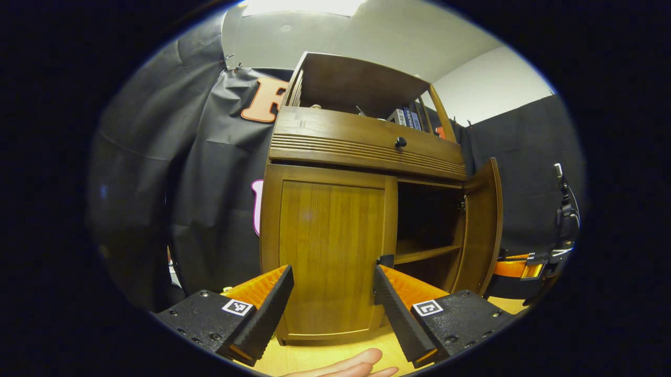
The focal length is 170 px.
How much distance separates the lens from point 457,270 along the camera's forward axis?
0.38 metres

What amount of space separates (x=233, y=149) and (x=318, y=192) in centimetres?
52.6

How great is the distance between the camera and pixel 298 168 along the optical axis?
31.1 cm

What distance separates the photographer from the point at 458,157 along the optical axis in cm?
42.2

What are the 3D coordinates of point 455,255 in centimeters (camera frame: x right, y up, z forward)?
(39.8, -23.8, 40.9)

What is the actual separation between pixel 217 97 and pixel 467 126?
183.5cm

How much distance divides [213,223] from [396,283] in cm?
65.9

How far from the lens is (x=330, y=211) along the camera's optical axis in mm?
314

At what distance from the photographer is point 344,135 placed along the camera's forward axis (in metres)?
0.34

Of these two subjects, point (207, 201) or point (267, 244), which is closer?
point (267, 244)

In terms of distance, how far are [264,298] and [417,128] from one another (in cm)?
81.7

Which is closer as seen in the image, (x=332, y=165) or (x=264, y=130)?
(x=332, y=165)

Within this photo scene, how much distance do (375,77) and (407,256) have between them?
2.644 ft

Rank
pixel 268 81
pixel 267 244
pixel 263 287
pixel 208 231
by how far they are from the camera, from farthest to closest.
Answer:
1. pixel 268 81
2. pixel 208 231
3. pixel 267 244
4. pixel 263 287

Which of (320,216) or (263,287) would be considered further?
(320,216)

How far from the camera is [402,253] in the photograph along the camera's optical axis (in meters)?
0.42

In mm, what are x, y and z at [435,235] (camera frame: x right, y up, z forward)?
(374, -186, 522)

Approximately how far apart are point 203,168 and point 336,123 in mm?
529

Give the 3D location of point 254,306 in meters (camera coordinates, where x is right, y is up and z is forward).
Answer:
(-0.047, -0.076, 0.068)

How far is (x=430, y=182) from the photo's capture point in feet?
1.29

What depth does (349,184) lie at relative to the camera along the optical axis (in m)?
0.33

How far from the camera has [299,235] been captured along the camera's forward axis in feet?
0.96

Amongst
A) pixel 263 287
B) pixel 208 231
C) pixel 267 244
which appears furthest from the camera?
pixel 208 231
